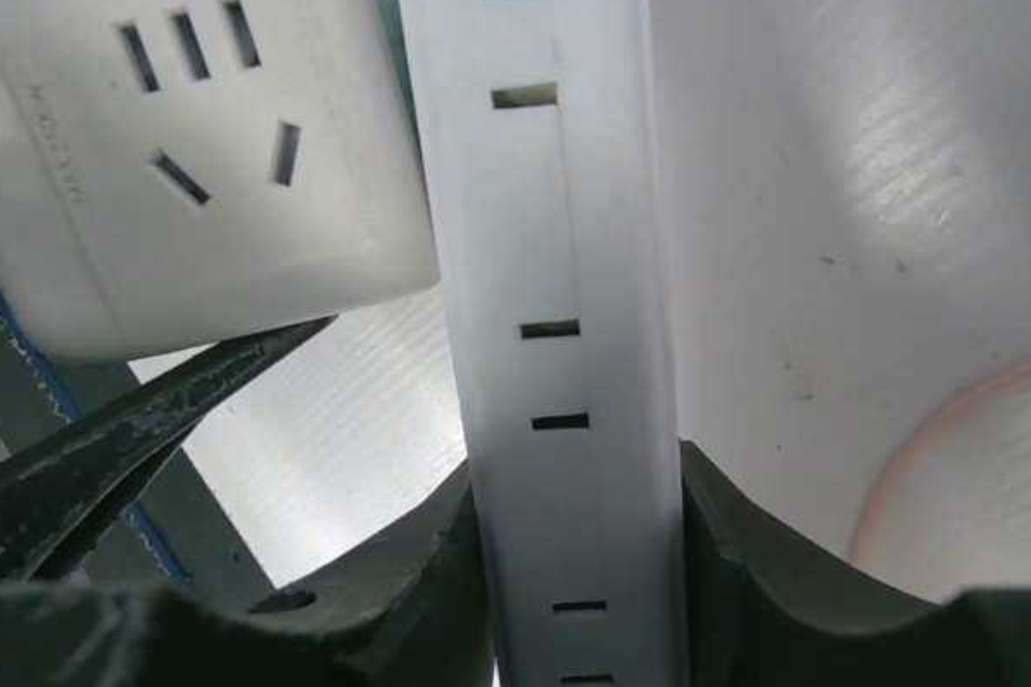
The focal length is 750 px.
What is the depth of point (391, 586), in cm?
7.8
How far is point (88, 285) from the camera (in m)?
0.085
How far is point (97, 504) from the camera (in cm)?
11.0
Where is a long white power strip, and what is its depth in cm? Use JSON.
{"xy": [522, 16], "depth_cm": 7.4}
